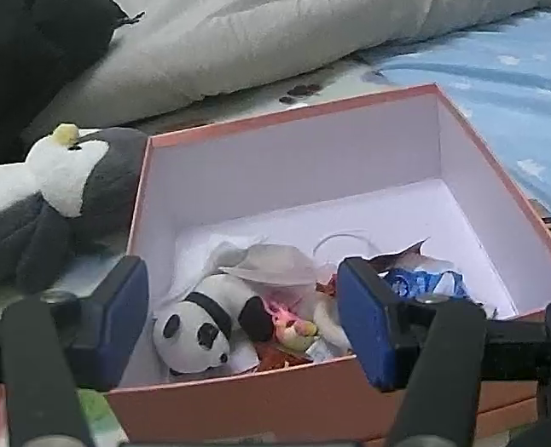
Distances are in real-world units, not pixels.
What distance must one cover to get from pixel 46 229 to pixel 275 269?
25.3 cm

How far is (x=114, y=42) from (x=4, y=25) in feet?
0.57

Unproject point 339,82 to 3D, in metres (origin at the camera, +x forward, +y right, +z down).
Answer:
(0.918, 0.096, -0.208)

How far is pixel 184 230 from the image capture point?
2.276 feet

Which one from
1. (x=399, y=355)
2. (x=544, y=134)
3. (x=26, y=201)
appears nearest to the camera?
(x=399, y=355)

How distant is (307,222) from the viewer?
2.199 ft

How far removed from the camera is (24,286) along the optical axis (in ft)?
2.06

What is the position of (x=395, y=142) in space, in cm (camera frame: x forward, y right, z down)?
(65.8, 12.7, -8.4)

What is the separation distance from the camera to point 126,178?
0.66m

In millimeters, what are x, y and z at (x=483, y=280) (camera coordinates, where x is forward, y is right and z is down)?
(549, 186, 55)

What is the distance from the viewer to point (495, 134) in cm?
73.6

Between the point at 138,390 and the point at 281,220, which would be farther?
the point at 281,220

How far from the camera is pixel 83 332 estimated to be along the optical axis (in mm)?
94

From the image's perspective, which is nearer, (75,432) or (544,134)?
(75,432)

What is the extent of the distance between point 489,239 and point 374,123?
17.5 centimetres

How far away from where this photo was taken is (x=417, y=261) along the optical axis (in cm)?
51.0

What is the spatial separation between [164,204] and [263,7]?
1.299 feet

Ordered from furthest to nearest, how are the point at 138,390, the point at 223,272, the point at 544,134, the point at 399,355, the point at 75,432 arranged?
the point at 544,134
the point at 223,272
the point at 138,390
the point at 399,355
the point at 75,432

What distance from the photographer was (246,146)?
0.65 m

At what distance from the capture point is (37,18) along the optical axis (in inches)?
29.34

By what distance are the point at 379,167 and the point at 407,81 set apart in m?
0.27

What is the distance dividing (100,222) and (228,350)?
0.24 m

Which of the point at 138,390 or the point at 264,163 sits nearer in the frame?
the point at 138,390
